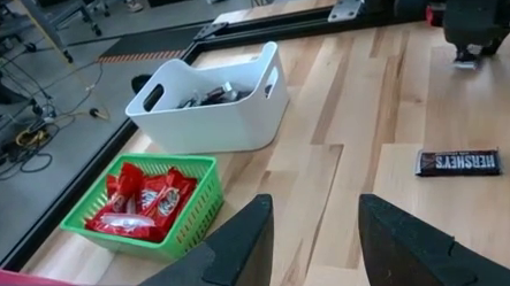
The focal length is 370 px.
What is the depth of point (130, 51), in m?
3.69
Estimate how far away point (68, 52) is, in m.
4.15
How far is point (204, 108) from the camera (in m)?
0.43
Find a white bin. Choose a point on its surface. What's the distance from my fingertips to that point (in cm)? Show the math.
Where the fingertips would meet: at (317, 209), depth ≈ 11.0 cm
White bin: at (231, 125), depth ≈ 44.7 cm
Forward = object depth - fingertip depth = 44.7 - 11.0 = 33.7 cm
Right of the fingertips ≈ -7.1 cm
Down from the fingertips ≈ -4.2 cm
Total distance = √(forward² + right² + down²) = √(33.7² + (-7.1)² + (-4.2)²) = 34.7 cm
